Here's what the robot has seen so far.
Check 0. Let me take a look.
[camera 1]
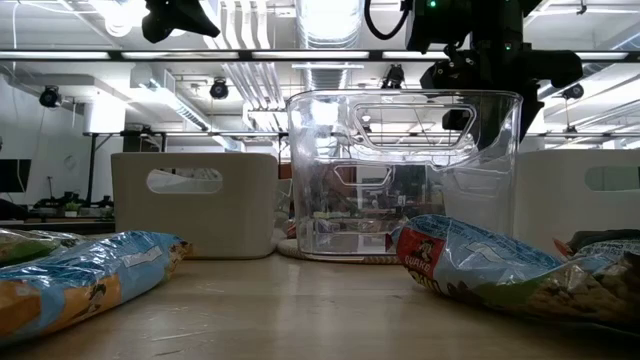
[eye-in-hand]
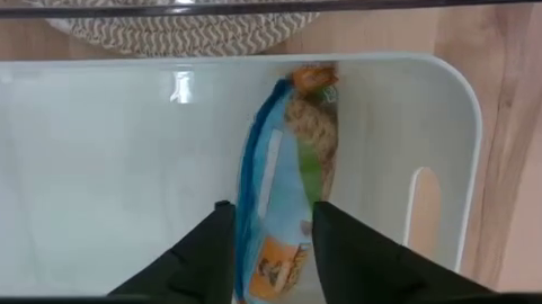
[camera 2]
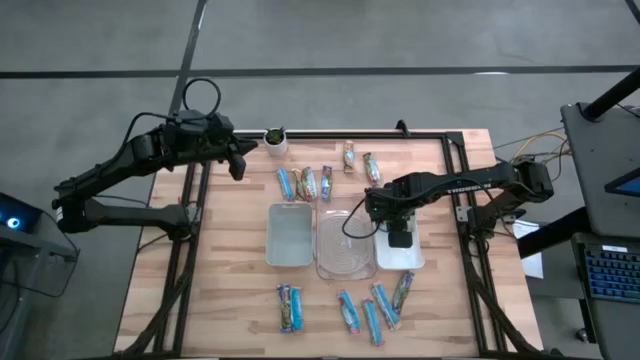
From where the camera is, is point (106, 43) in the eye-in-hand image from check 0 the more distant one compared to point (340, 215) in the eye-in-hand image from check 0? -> Yes
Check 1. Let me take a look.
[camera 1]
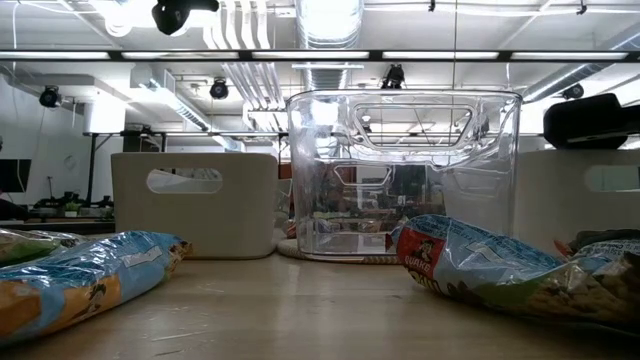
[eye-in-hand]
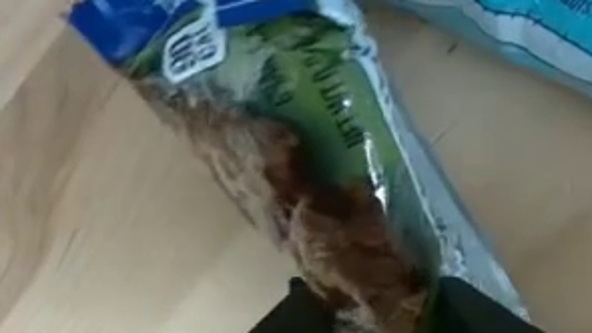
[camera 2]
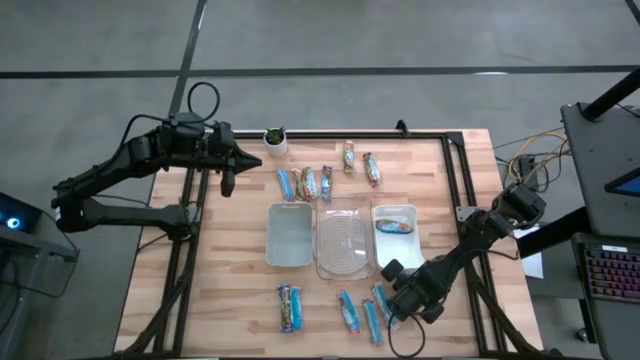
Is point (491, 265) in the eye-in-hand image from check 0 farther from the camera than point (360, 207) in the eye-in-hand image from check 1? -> Yes
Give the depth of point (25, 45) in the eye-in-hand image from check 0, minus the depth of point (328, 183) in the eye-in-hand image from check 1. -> 0.082 metres
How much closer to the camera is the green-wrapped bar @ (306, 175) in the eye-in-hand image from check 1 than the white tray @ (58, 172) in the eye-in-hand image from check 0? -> 0.094 metres
